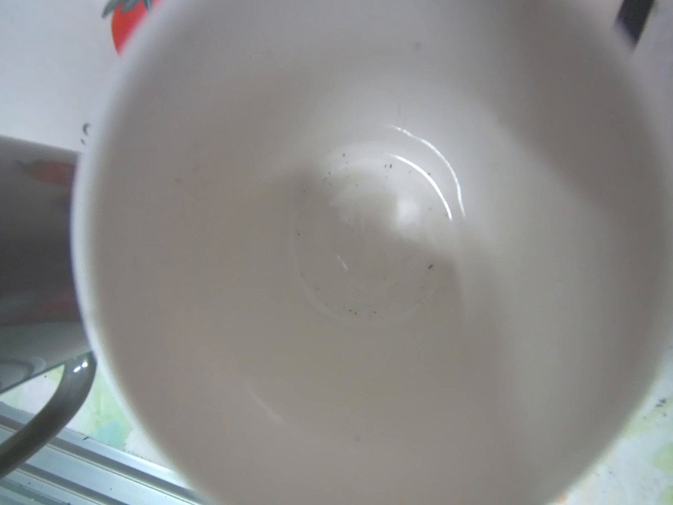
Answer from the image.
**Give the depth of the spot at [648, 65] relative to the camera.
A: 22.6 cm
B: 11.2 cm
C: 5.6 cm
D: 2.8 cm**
B: 11.2 cm

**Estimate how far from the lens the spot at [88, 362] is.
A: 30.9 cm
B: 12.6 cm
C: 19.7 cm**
B: 12.6 cm

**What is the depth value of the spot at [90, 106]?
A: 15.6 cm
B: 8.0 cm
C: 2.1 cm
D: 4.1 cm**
A: 15.6 cm

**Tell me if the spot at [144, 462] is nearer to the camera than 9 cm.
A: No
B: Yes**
A: No

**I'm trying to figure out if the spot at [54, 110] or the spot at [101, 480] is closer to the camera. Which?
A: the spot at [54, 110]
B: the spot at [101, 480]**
A: the spot at [54, 110]

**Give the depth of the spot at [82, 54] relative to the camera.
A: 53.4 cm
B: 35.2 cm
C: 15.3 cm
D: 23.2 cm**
C: 15.3 cm

